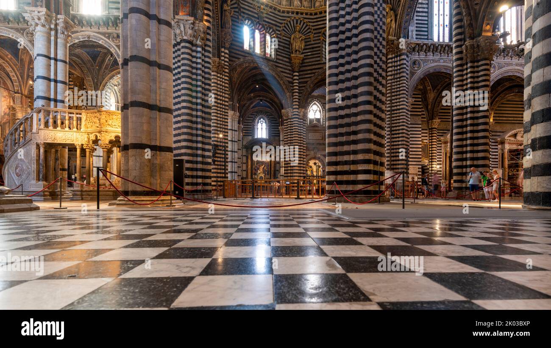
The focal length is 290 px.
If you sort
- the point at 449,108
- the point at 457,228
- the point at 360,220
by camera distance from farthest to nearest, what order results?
the point at 449,108, the point at 360,220, the point at 457,228

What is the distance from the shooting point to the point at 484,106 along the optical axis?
15039mm

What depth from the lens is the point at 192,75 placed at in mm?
14562

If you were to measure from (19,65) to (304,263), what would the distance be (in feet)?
98.1

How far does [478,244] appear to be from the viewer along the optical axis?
2.87 meters

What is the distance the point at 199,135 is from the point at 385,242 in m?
13.5

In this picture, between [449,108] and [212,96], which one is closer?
[212,96]

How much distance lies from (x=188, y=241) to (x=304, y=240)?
4.00ft

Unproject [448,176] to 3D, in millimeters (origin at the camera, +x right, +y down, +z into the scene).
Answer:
(16160, 237, 26781)

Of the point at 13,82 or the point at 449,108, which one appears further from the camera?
the point at 449,108

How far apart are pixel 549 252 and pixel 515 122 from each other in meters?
34.8

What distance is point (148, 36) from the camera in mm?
8672

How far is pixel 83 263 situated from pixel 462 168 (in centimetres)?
1784

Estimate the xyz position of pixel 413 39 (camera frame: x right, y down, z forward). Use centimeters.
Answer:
(1134, -1105, 2359)

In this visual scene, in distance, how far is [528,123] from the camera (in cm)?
806

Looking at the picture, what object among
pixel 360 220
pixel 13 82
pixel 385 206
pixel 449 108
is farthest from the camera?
pixel 449 108

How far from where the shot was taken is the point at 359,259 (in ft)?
7.30

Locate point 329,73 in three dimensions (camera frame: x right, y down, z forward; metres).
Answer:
(2.26, -4.19, 12.02)

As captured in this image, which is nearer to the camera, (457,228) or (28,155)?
(457,228)

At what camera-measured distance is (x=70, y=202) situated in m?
11.3

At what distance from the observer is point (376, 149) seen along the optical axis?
1147 centimetres

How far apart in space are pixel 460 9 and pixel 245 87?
19.7m

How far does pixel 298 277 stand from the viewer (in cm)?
176
